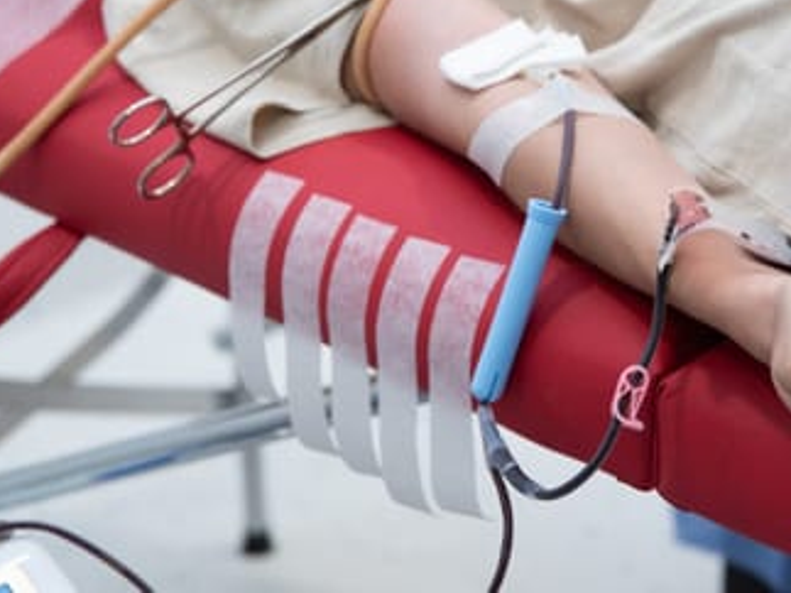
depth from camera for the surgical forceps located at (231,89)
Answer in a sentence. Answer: I'd say 5.1 ft.
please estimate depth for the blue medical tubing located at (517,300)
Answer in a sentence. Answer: Its depth is about 4.4 ft.
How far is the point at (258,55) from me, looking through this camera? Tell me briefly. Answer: 5.2 ft or so.
